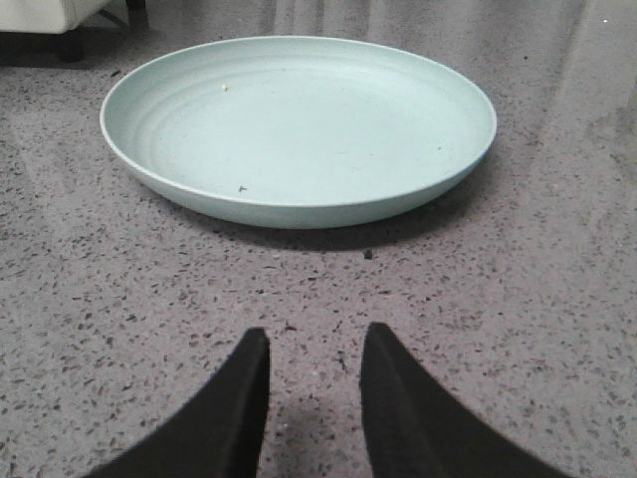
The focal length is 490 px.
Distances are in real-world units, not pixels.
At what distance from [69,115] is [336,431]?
0.826 ft

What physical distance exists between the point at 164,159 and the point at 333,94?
0.125 meters

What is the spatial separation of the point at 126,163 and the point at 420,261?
129 millimetres

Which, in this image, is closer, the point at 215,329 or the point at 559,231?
the point at 215,329

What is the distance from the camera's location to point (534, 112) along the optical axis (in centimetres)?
32.1

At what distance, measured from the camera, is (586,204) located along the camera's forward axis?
0.781 ft

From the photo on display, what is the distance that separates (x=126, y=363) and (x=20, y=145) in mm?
169

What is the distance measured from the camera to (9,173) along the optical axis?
243mm

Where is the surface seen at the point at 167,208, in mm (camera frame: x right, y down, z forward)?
(-71, -9, 225)

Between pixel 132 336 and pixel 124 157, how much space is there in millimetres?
78

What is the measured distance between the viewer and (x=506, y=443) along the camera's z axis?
69mm

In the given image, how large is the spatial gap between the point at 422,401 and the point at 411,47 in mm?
390

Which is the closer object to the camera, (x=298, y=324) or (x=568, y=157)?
(x=298, y=324)

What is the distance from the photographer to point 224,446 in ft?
0.222

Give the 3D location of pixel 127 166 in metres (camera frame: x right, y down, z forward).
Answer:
(-0.082, -0.026, 0.208)

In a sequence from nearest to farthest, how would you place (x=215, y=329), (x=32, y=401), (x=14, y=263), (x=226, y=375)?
(x=226, y=375)
(x=32, y=401)
(x=215, y=329)
(x=14, y=263)

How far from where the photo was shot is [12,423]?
14.2 cm

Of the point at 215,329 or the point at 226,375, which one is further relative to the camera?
the point at 215,329

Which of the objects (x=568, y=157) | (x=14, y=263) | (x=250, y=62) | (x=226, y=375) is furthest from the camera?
(x=250, y=62)

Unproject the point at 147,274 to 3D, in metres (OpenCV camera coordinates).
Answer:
(-0.068, 0.018, 0.191)

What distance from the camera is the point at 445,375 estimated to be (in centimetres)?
15.9

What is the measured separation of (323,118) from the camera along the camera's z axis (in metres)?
0.296

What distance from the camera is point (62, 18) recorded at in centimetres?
32.3
